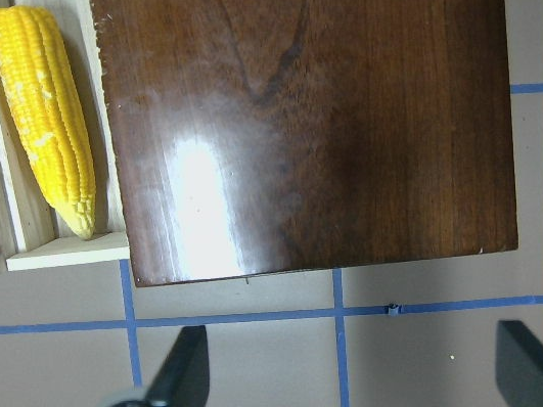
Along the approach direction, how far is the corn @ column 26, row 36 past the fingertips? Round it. 21 centimeters ahead.
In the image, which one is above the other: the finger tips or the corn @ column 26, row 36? The corn @ column 26, row 36 appears above the finger tips in the image.
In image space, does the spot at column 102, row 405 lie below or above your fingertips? In the photo, the spot at column 102, row 405 is below the fingertips.
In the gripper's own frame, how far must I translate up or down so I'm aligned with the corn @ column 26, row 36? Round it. You'd move 13 centimeters up.
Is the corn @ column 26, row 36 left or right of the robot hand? I'm going with left.
